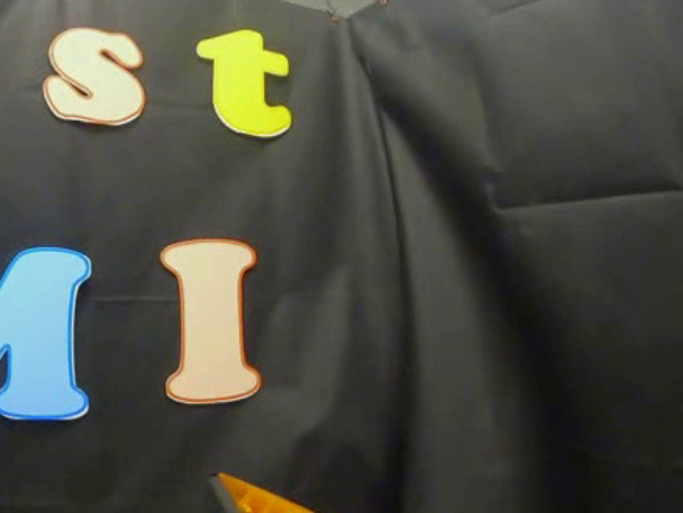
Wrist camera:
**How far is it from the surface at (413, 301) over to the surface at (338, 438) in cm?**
28.6

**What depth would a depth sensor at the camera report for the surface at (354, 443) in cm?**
81.6

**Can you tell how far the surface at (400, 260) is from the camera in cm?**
85.9

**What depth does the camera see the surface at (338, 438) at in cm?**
82.0

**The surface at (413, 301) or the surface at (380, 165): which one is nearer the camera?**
surface at (413, 301)

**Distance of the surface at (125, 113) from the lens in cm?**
74.4

